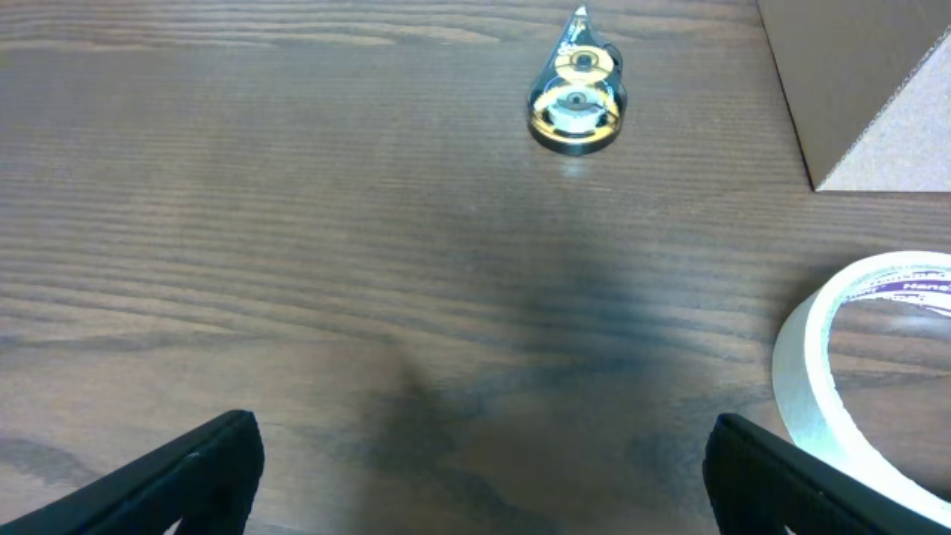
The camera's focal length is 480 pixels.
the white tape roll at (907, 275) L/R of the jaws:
right
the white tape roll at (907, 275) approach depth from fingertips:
3 inches
